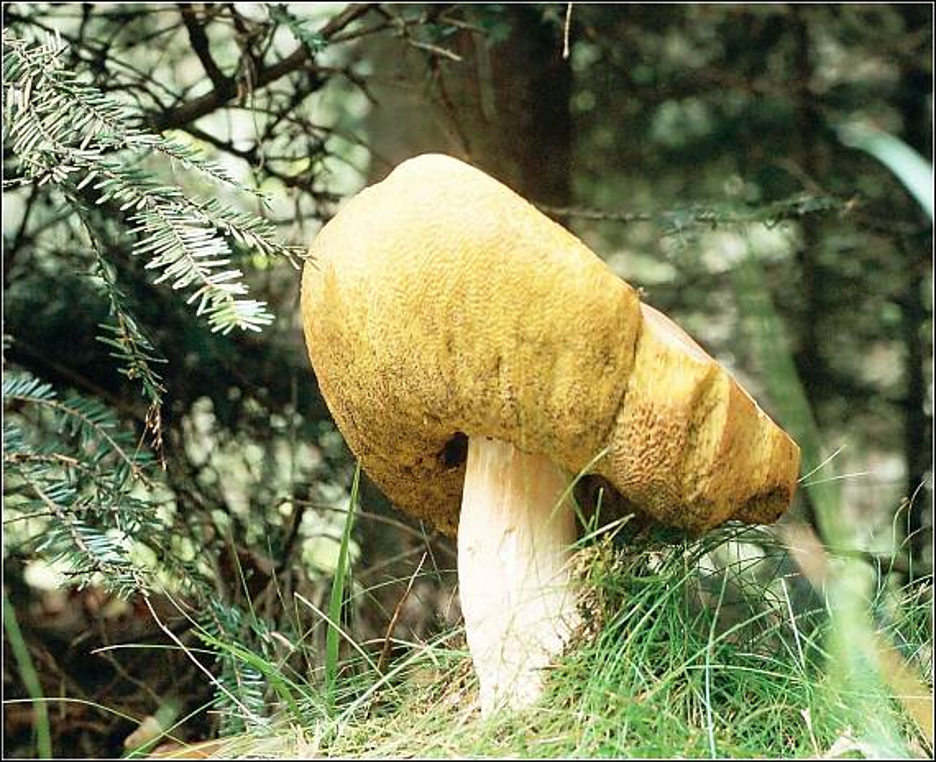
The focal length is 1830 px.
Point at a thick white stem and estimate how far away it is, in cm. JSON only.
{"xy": [514, 569], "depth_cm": 59.7}
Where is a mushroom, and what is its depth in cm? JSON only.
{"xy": [519, 396], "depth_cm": 55.4}
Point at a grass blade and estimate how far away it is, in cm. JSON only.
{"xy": [339, 598], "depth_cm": 60.0}
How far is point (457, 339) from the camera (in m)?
0.552
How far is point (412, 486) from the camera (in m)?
0.645
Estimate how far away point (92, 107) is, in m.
0.601
